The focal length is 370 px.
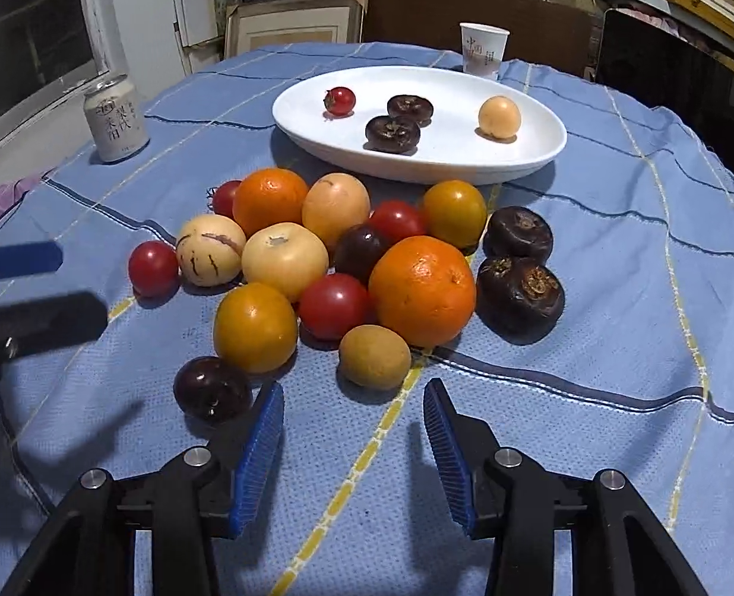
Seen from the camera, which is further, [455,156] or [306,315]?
[455,156]

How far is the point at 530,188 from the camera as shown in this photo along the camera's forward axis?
25.3 centimetres

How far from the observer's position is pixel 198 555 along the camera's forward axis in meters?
0.047

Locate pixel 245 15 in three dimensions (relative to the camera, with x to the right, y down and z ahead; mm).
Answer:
(-512, -1218, 1165)

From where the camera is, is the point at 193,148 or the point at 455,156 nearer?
the point at 455,156

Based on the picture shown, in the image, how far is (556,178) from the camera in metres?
0.265

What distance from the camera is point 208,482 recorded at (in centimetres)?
6.8

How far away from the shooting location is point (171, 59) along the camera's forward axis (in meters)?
1.122

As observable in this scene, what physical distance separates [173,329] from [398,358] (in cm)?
11.8

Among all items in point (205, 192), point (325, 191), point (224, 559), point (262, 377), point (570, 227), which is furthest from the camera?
point (205, 192)

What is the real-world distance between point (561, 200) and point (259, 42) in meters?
1.518

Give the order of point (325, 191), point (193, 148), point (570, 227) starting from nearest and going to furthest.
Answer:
1. point (325, 191)
2. point (570, 227)
3. point (193, 148)

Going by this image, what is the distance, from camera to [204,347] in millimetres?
166

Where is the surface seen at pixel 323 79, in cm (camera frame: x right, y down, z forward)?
(-4.4, -23.1, 33.5)

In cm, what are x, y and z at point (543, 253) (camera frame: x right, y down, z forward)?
(9.7, -2.4, 18.5)

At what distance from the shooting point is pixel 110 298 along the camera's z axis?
0.185 meters

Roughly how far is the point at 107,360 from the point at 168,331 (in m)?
0.040

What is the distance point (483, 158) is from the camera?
0.266 metres

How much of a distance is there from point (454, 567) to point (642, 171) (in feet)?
1.192

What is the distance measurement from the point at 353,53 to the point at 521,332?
0.600 m

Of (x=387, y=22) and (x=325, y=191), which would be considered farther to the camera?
(x=387, y=22)

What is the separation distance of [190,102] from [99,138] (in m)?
0.159

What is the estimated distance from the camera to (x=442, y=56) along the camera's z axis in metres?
0.528
